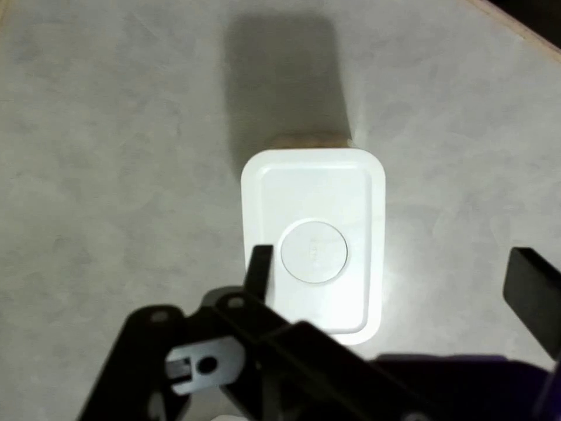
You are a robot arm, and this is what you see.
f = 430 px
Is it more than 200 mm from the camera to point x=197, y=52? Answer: yes
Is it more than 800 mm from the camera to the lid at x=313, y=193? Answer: no
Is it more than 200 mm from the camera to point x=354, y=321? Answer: yes
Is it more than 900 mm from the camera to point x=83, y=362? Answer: no
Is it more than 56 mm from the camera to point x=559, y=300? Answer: yes
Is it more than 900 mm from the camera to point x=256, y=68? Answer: no
